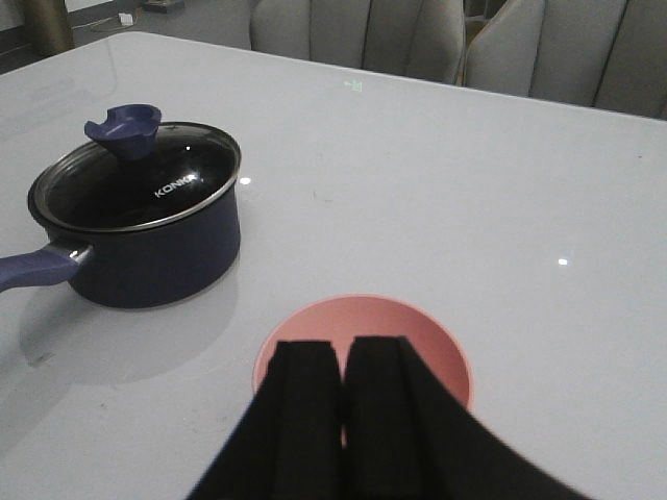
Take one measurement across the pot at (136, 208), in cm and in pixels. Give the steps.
Actual size ≈ 17.3 cm
Opposite edges: (112, 306), (140, 104)
Apparent size = √((140 - 112)² + (306 - 104)²) = 204 px
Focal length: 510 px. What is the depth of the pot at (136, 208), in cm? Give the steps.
Distance from the camera = focal length · actual size / apparent size = 510 · 17.3 / 204 = 43.2 cm
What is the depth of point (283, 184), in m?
0.60
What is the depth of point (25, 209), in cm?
56.9
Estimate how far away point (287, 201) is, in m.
0.57
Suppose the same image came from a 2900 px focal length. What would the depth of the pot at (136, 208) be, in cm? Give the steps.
Distance from the camera = focal length · actual size / apparent size = 2900 · 17.3 / 204 = 245.9 cm
